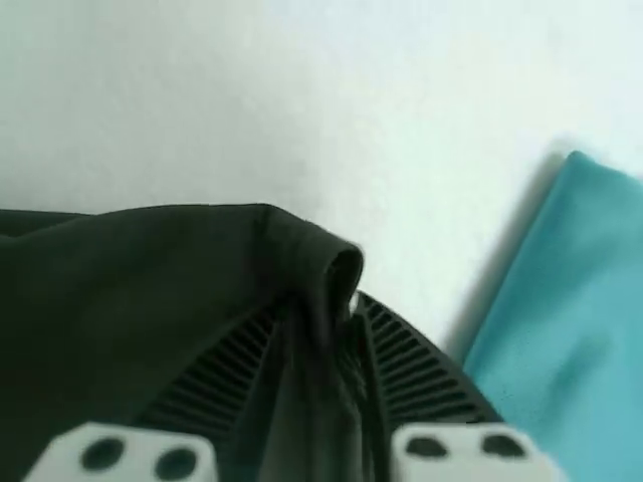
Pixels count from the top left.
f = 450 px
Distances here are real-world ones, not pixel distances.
[request] Could you work out the distance between pixel (x=602, y=103) and pixel (x=367, y=86)?
[reply] 0.076 m
[request] Depth estimate for pixel (x=367, y=86), please.
[reply] 0.143 m
[request] Please report the distance between the lens and pixel (x=545, y=372).
[reply] 0.143 m
[request] Work out how far pixel (x=290, y=131) is from the camera's viewpoint.
[reply] 0.145 m
